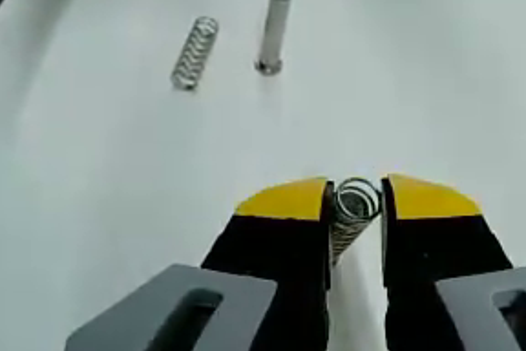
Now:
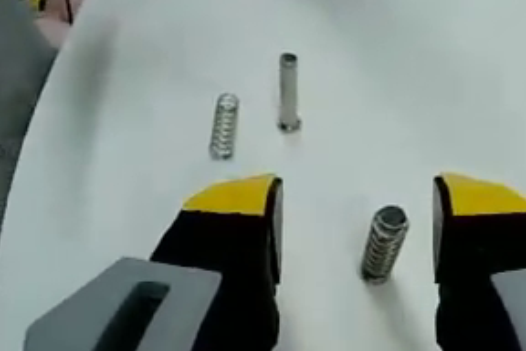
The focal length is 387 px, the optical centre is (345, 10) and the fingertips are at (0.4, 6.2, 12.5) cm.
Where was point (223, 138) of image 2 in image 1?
[190, 66]
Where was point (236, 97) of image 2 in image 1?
[216, 23]
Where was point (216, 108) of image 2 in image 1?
[191, 31]
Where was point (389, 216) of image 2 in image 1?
[354, 206]
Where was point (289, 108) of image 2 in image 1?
[272, 47]
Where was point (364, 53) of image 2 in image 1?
[368, 4]
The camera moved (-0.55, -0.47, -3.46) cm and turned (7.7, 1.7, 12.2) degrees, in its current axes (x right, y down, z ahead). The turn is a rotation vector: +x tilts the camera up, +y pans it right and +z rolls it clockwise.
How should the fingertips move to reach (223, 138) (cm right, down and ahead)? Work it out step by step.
Match in image 1: (190, 66)
Lens distortion: large, but it has little effect on this depth
With the camera's turn undone = (190, 66) rotated by (-7.7, -1.7, -12.2) degrees = (193, 156)
Shift in x = 193 − 223 = -30 px
Pixels from centre = 193 − 345 = -152 px
Depth = (focal length × move right − pixels from centre × move ahead) ÷ shift = (387 × (-0.55) − (-152) × (-3.46)) ÷ (-30) = (-212.85 − 525.92) ÷ (-30) = -738.77 ÷ (-30) = 24.6 cm
Right of the camera ≈ -8.4 cm
Down from the camera ≈ 8.8 cm
From the fingertips = (right, down, depth) − fingertips = (-8.4, 8.8, 24.6) − (0.4, 6.2, 12.5) = (-8.8, 2.6, 12.1) cm
Between the fingers? no
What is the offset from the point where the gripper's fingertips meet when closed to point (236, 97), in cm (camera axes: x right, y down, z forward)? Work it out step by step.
Match in image 1: (216, 23)
Lens distortion: small
With the camera's turn undone = (216, 23) rotated by (-7.7, -1.7, -12.2) degrees = (212, 105)
Shift in x = 212 − 236 = -24 px
Pixels from centre = 212 − 345 = -133 px
Depth = (focal length × move right − pixels from centre × move ahead) ÷ shift = (387 × (-0.55) − (-133) × (-3.46)) ÷ (-24) = (-212.85 − 460.18) ÷ (-24) = -673.03 ÷ (-24) = 28.0 cm
Right of the camera ≈ -8.3 cm
Down from the camera ≈ 6.6 cm
From the fingertips = (right, down, depth) − fingertips = (-8.3, 6.6, 28.0) − (0.4, 6.2, 12.5) = (-8.7, 0.4, 15.5) cm
Between the fingers? no
